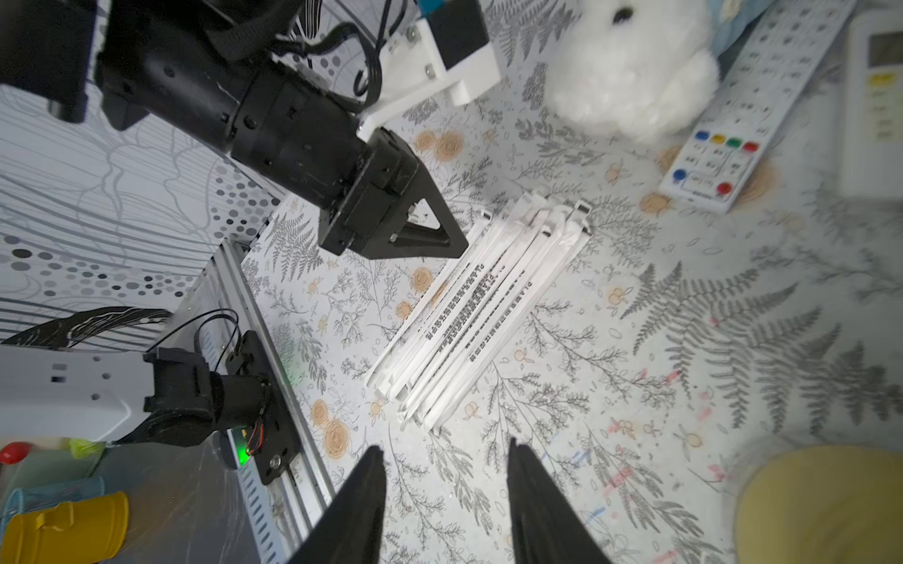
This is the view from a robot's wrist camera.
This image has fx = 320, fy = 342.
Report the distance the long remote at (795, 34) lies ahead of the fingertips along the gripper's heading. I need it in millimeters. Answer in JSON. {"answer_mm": 221}
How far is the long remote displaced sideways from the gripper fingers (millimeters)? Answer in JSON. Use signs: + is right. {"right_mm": 251}
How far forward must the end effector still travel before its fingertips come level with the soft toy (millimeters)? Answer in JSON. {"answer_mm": 199}
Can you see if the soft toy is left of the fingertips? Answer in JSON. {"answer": false}
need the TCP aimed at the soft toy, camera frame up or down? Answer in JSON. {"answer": "up"}
